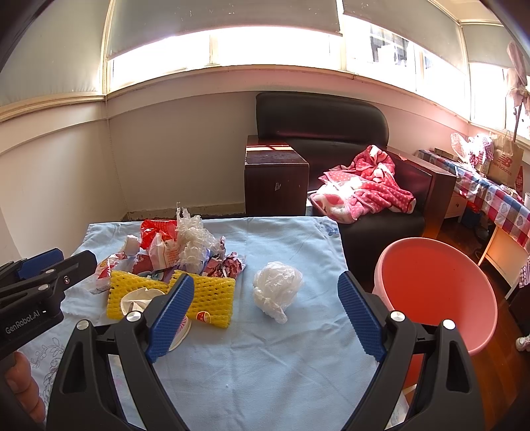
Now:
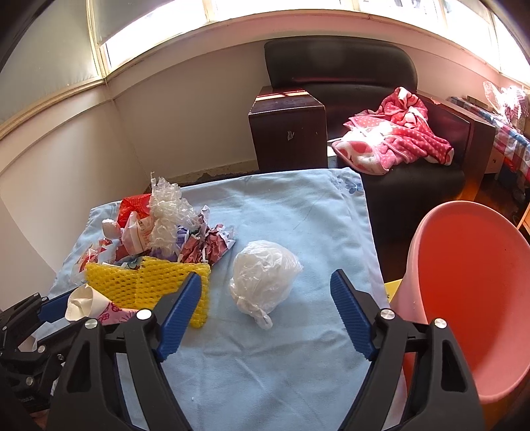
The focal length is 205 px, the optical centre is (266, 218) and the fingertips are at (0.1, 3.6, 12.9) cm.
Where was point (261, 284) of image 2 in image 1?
[282, 288]
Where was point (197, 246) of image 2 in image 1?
[217, 267]
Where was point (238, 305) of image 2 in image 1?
[265, 304]
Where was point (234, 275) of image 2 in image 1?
[259, 284]
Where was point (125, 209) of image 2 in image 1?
[149, 230]
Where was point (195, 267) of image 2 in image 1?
[224, 280]
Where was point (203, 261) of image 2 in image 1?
[225, 278]
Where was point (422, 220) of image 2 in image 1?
[384, 251]
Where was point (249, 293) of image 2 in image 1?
[274, 295]
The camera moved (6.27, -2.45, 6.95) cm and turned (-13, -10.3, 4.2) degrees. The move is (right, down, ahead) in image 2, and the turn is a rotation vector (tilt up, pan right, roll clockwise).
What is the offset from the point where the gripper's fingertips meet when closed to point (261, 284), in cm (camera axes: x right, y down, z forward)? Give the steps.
In image 1: (282, 288)
Lens distortion: small
With the camera's turn undone = (282, 288) rotated by (13, 10.3, -4.2) degrees = (322, 238)
Shift in x = 322 - 261 = 61 px
Pixels from centre = 322 - 266 = 56 px
Depth = (focal length · move right - pixels from centre · move ahead) / shift = (205 · 6.27 - 56 · 6.95) / 61 = (1285.35 - 389.2) / 61 = 896.15 / 61 = 14.7 cm
Right of the camera ≈ -0.3 cm
Down from the camera ≈ 5.0 cm
From the fingertips = (right, down, depth) - fingertips = (-0.3, 5.0, 14.7) - (0.1, 3.6, 12.9) = (-0.4, 1.4, 1.8) cm
Is that point where the fingertips would close? maybe
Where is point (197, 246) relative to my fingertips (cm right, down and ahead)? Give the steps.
In image 1: (217, 267)
Lens distortion: small
With the camera's turn undone = (217, 267) rotated by (13, 10.3, -4.2) degrees = (258, 221)
Shift in x = 258 - 197 = 61 px
Pixels from centre = 258 - 266 = -8 px
Depth = (focal length · move right - pixels from centre · move ahead) / shift = (205 · 6.27 - (-8) · 6.95) / 61 = (1285.35 - (-55.6)) / 61 = 1340.95 / 61 = 22.0 cm
Right of the camera ≈ -7.7 cm
Down from the camera ≈ 3.1 cm
From the fingertips = (right, down, depth) - fingertips = (-7.7, 3.1, 22.0) - (0.1, 3.6, 12.9) = (-7.8, -0.5, 9.1) cm
Is that point where the fingertips would close? no
